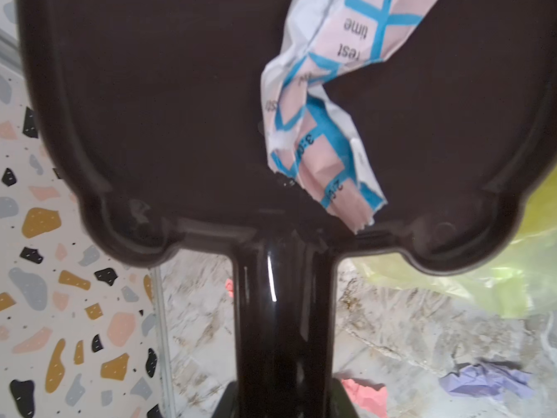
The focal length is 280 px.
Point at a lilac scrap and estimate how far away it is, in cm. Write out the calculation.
Location: (483, 379)
Opposite edges: (485, 396), (488, 363)
Size in pixels = √((488 - 485)² + (396 - 363)²) = 33 px
Actual size ≈ 3.7 cm
Distance = focal length · actual size / size in pixels = 280 · 3.7 / 33 = 31.4 cm
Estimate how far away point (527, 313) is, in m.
0.184
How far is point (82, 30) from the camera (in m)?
0.086
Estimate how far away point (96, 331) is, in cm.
46.9
